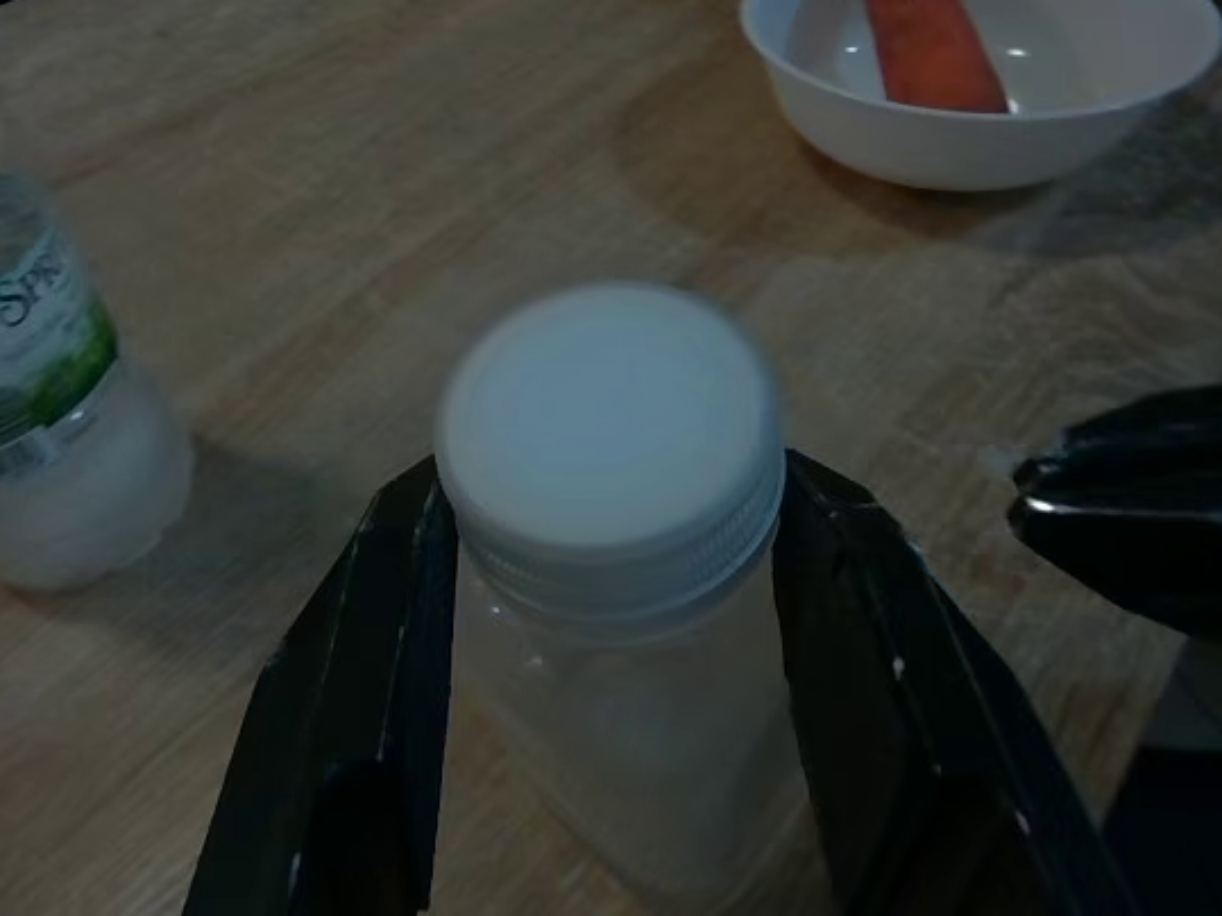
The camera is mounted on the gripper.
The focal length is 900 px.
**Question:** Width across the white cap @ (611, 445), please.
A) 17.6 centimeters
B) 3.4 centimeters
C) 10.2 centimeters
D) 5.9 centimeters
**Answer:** B

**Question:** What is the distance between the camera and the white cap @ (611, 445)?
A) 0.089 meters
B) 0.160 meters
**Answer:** A

